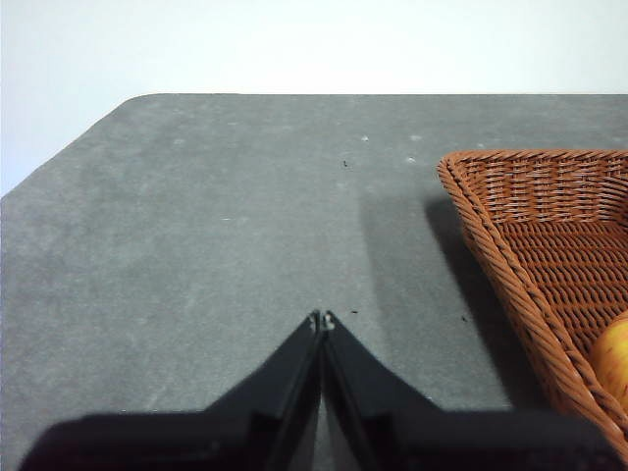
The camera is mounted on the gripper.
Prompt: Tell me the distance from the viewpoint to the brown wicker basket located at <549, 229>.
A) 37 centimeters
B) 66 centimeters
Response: A)

